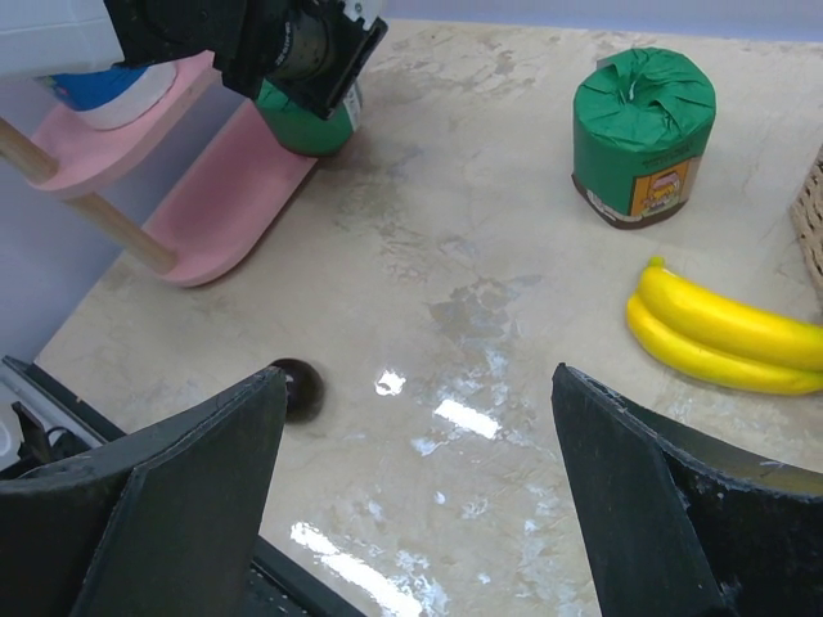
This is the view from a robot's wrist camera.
Pretend the robot grabs the green roll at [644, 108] and brings it to the tan wicker basket at [804, 217]. Does the gripper carry it left or right in the frame?
A) left
B) right
B)
The green roll is where the small dark ball has to end up. Which way does it move, left or right?
A) right
B) left
A)
Assuming the small dark ball stays put, should the tan wicker basket at [804, 217] be carried down or up in the picture to reach it?
A) up
B) down
B)
